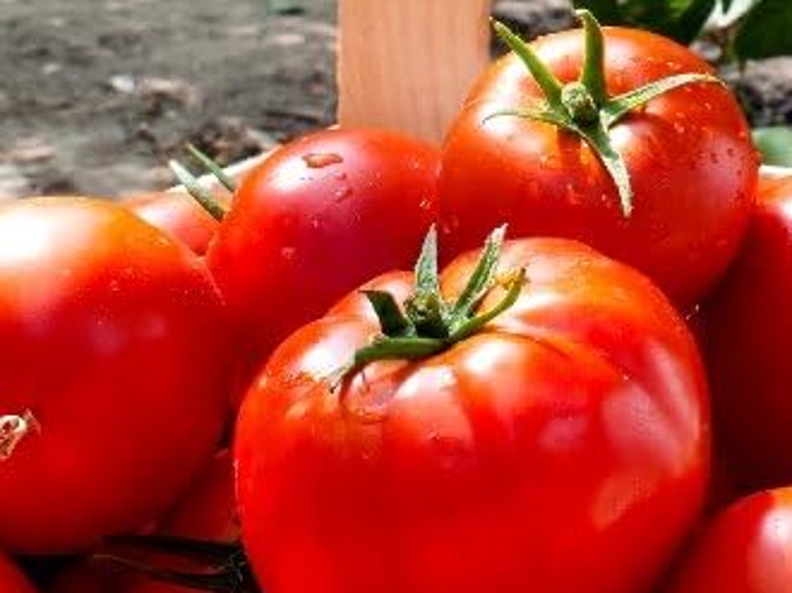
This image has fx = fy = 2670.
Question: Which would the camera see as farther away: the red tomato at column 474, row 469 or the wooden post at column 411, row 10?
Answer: the wooden post

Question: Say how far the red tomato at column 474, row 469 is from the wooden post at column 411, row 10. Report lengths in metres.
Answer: 0.274m

